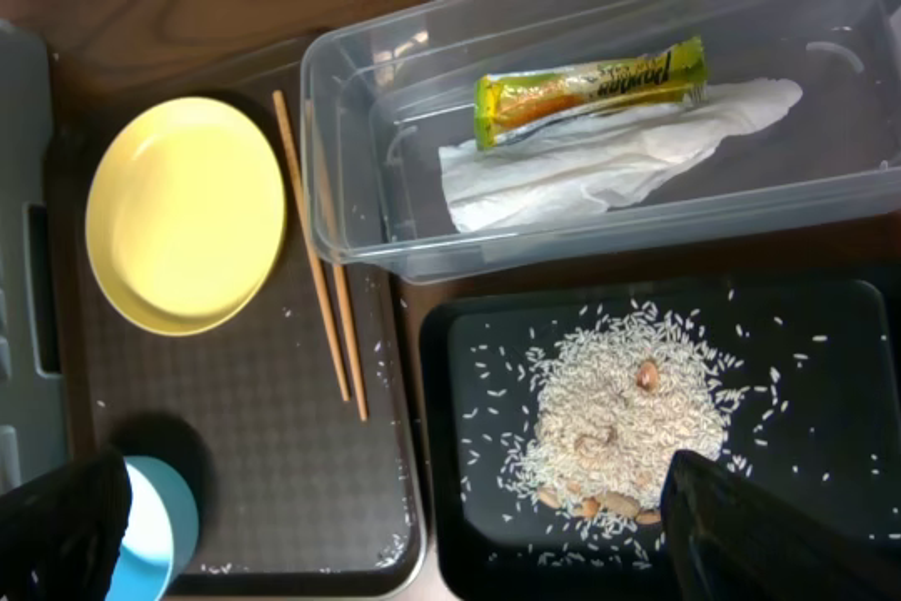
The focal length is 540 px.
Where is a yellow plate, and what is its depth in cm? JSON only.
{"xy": [187, 202], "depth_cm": 43.9}
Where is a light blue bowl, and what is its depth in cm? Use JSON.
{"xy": [139, 575], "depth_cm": 42.5}
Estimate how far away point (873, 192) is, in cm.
23.7
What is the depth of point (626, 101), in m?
0.318
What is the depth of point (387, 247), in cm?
27.4
